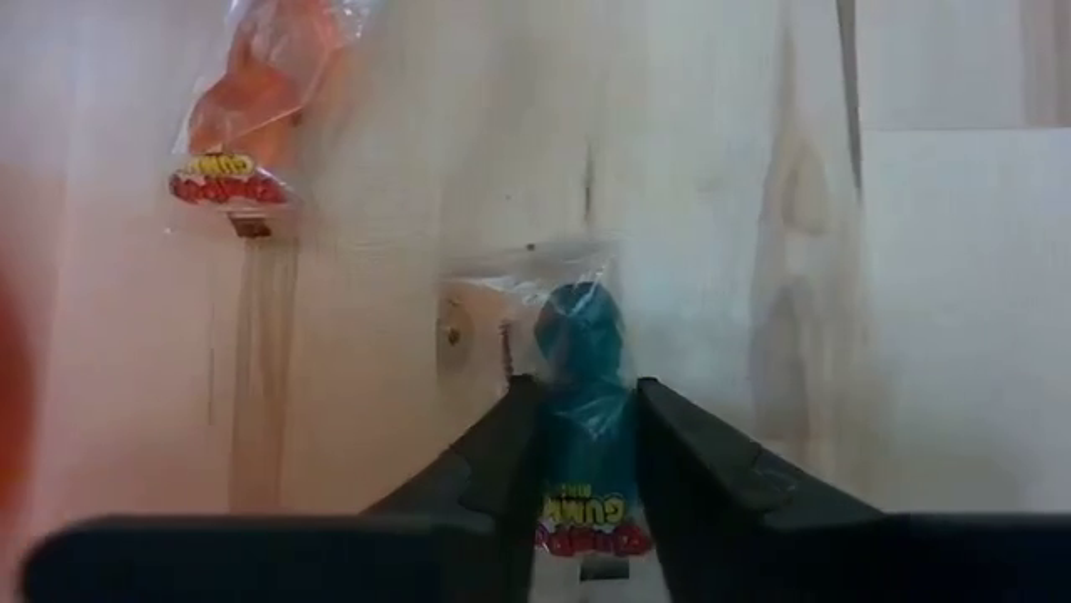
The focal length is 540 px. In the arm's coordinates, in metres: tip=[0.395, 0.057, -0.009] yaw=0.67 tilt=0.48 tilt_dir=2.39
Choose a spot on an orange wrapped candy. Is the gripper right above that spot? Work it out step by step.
Orange wrapped candy: pixel (248, 116)
Spot straight below the gripper: (590, 401)
Offset right in the image: about -0.072 m
Offset up in the image: about 0.061 m
Image right, in the arm's axes = (cos(yaw), sin(yaw)) = (cos(0.67), sin(0.67)) = (0.784, 0.621)
Image up, in the arm's axes = (-sin(yaw), cos(yaw)) = (-0.621, 0.784)
Move = offset right * image right + offset up * image up = -0.072 * (0.784, 0.621) + 0.061 * (-0.621, 0.784) = (-0.094, 0.003) m
Target = tip + move = (0.395, 0.057) + (-0.094, 0.003) = (0.301, 0.060) m
Length of the move = sqrt((-0.094)^2 + 0.003^2) = 0.094 m
Lined up (within 0.02 m)? 0.094 >= 0.02, so no
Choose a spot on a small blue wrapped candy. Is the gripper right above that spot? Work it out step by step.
Small blue wrapped candy: pixel (583, 362)
Spot straight below the gripper: (590, 401)
Offset right in the image: about -0.002 m
Offset up in the image: about 0.008 m
Image right, in the arm's axes = (cos(yaw), sin(yaw)) = (cos(0.67), sin(0.67)) = (0.784, 0.621)
Image up, in the arm's axes = (-sin(yaw), cos(yaw)) = (-0.621, 0.784)
Move = offset right * image right + offset up * image up = -0.002 * (0.784, 0.621) + 0.008 * (-0.621, 0.784) = (-0.007, 0.005) m
Target = tip + move = (0.395, 0.057) + (-0.007, 0.005) = (0.388, 0.062) m
Length of the move = sqrt((-0.007)^2 + 0.005^2) = 0.009 m
Lined up (within 0.02 m)? 0.009 < 0.02, so yes
